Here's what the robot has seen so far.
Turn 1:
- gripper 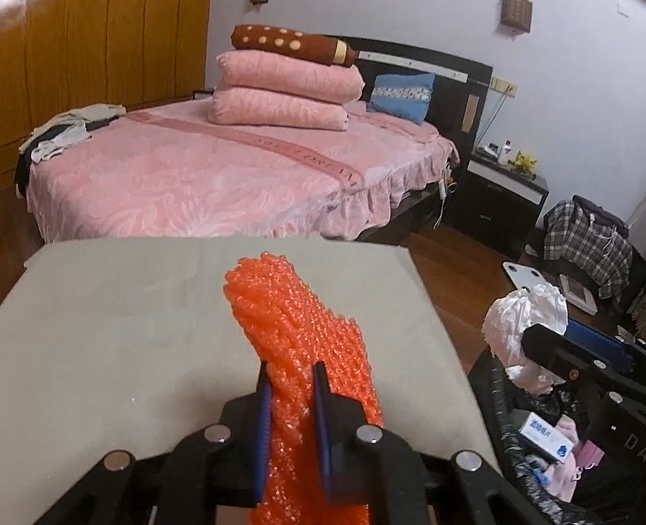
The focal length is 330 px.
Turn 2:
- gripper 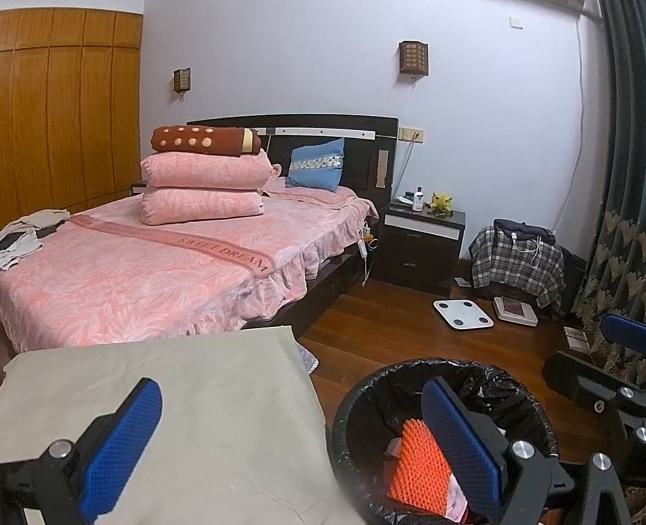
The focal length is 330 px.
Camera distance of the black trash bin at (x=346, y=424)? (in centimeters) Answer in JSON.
{"result_cm": 39.4}
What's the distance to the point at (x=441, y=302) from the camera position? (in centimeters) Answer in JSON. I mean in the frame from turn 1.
{"result_cm": 125.7}
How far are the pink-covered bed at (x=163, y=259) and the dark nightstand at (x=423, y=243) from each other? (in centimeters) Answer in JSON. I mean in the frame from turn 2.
{"result_cm": 142.1}
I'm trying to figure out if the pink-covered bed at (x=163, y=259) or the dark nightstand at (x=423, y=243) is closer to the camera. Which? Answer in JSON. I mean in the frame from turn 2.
{"result": "pink-covered bed"}
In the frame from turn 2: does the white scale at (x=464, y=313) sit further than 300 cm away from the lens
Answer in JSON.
{"result": false}
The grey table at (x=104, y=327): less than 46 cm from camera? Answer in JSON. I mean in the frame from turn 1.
{"result": true}
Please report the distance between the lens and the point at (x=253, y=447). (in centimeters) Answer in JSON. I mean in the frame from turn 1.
{"result_cm": 6.9}
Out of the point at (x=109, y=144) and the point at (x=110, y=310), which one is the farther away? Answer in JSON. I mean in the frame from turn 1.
{"result": "point at (x=109, y=144)"}
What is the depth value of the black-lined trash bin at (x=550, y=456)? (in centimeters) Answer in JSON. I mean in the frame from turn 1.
{"result_cm": 29.3}
